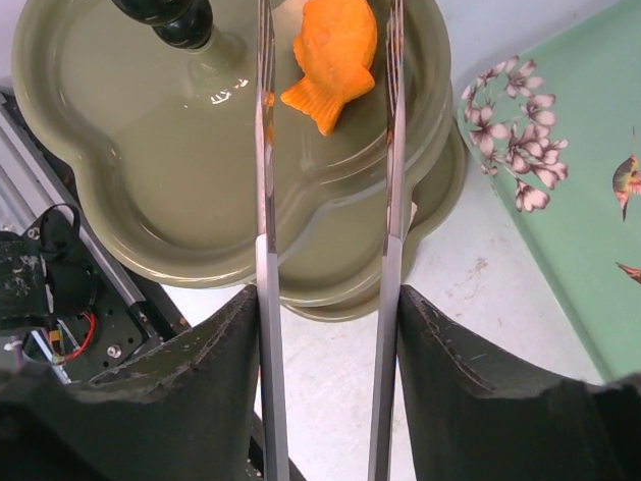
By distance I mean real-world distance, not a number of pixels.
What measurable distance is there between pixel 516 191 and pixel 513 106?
81mm

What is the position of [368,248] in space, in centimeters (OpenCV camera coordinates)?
(3.2, 0.5, 29.0)

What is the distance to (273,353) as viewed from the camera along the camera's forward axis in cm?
12.8

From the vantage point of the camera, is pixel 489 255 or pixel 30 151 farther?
pixel 30 151

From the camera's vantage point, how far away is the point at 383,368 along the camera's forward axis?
0.417 feet

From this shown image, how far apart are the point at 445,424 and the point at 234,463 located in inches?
2.13

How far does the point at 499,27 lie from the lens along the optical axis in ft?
1.38

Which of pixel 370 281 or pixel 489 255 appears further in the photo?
pixel 489 255

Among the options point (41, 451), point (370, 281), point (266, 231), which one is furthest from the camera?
point (370, 281)

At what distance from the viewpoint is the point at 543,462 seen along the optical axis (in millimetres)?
48

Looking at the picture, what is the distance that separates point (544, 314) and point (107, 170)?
0.37m

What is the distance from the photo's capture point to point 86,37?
216 millimetres

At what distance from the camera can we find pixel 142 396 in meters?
0.06

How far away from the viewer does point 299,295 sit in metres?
0.29

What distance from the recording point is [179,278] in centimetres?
19.0

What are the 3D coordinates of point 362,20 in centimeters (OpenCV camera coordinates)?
(1.8, -9.2, 18.3)

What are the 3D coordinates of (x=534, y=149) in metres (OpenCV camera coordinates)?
(0.200, -0.085, 0.403)

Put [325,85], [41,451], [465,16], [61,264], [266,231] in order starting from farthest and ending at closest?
[61,264]
[465,16]
[325,85]
[266,231]
[41,451]

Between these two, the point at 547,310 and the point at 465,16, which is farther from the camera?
the point at 465,16

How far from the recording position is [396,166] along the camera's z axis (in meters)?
0.14

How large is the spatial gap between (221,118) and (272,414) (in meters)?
0.14

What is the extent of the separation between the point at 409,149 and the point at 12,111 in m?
0.59

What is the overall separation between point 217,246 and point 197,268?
0.044ft
